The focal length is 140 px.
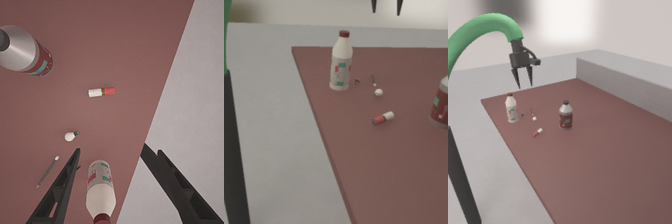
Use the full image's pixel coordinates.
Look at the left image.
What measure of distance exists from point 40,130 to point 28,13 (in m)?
0.277

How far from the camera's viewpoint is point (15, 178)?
0.366 metres

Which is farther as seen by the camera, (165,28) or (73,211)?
(73,211)

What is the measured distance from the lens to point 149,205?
1385 millimetres

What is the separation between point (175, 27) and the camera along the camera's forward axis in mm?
360

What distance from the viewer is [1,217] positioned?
0.377 m

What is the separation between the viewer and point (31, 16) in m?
0.316

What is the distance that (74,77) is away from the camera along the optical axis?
13.67 inches

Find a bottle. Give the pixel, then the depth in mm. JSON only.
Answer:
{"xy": [100, 192], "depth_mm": 265}

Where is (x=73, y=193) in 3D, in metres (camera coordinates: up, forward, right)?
(-0.232, 0.392, -0.108)

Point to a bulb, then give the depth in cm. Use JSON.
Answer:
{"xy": [71, 135], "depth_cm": 34.8}

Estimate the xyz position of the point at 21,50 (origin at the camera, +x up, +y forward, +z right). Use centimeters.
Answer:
(9.4, 21.0, -13.8)

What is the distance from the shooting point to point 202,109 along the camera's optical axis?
4.272 ft

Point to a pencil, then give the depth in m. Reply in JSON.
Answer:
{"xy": [48, 171], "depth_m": 0.367}

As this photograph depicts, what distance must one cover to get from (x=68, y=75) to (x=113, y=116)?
156 mm

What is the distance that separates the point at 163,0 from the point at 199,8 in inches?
46.10

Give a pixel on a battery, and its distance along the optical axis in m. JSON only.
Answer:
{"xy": [101, 92], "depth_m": 0.342}

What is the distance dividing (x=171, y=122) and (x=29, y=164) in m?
1.199

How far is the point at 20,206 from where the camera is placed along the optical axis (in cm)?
37.9
